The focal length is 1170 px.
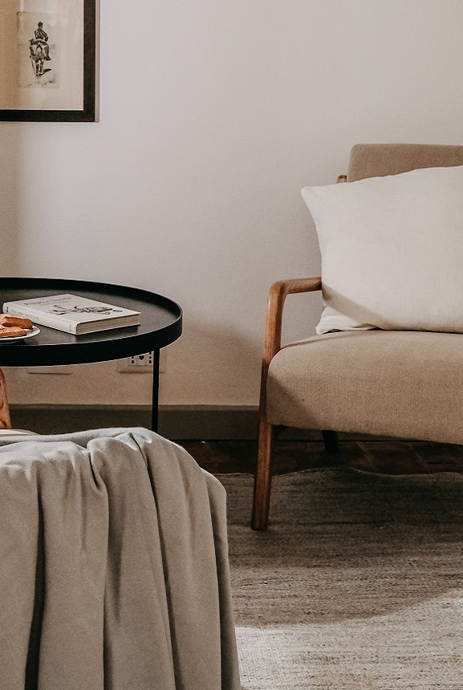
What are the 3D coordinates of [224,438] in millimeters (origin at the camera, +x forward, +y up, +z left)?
(3545, -276, 23)

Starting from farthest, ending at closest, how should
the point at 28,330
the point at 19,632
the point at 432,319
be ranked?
the point at 432,319 → the point at 28,330 → the point at 19,632

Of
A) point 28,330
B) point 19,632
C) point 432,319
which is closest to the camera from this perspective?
point 19,632

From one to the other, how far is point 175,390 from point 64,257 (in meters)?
0.52

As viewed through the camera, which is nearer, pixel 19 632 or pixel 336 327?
pixel 19 632

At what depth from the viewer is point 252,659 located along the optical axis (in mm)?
2272

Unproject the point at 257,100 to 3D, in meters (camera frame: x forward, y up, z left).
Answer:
(3.34, 0.71, -0.08)

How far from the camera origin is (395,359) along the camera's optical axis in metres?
2.75

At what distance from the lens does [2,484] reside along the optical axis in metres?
1.63

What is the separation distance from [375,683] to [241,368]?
1433mm

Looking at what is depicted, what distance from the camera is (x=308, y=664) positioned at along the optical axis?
226cm

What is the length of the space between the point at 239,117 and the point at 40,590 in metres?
1.98

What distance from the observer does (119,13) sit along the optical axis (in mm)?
3233

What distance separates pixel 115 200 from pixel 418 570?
4.42 ft

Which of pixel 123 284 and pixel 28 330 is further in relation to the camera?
pixel 123 284

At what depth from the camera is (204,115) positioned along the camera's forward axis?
333 centimetres

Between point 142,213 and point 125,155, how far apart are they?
0.18 m

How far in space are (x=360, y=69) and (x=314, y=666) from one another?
1783 millimetres

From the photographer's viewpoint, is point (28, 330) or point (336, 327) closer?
point (28, 330)

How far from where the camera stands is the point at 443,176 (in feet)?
10.00

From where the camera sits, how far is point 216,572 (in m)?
1.81

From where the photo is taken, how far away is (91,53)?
3.24 m

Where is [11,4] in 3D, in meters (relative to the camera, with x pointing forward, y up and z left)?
(3.19, 0.96, 0.62)
